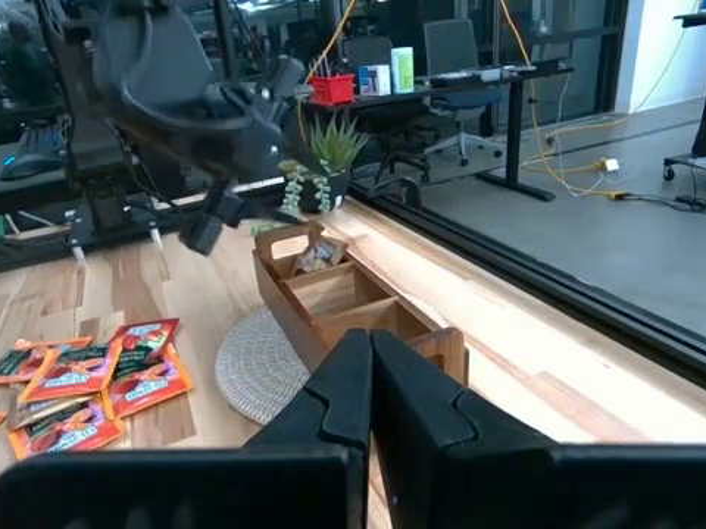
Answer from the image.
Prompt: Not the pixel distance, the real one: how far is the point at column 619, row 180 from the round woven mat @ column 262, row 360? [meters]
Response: ~3.5 metres

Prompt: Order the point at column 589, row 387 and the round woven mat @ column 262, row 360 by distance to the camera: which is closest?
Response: the point at column 589, row 387

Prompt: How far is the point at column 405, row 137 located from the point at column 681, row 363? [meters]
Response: ~3.4 metres

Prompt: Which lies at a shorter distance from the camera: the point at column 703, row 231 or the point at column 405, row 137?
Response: the point at column 703, row 231

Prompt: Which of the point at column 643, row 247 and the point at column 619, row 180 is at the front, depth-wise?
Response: the point at column 643, row 247

